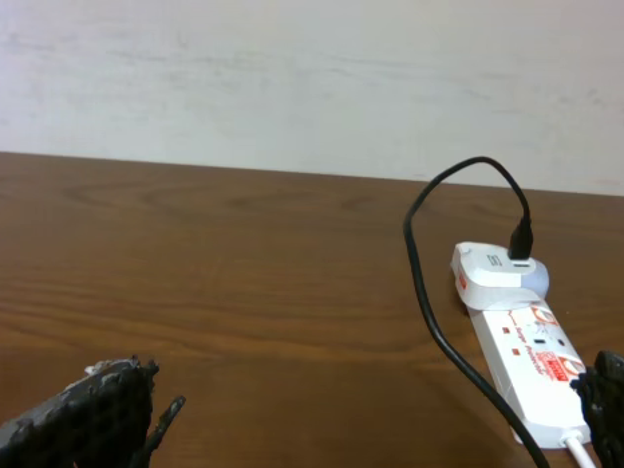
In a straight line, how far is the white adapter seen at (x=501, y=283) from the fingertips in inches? about 10.7 inches
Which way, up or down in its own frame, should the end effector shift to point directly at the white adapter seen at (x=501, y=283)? down
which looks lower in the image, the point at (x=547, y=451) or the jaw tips the point at (x=547, y=451)
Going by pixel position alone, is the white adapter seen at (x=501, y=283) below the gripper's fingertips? no
